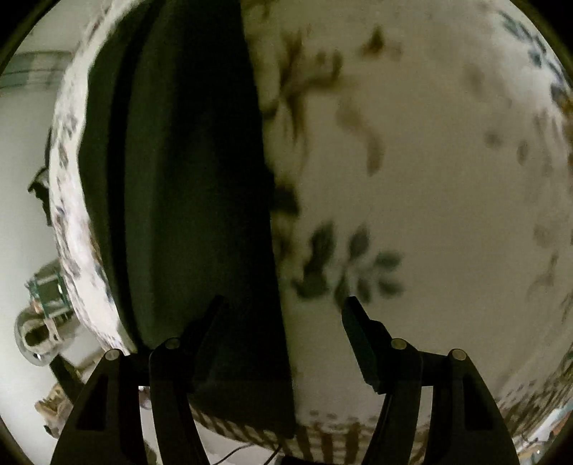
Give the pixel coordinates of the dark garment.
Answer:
[193, 200]

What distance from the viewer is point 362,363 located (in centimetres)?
7.7

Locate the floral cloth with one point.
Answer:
(429, 214)
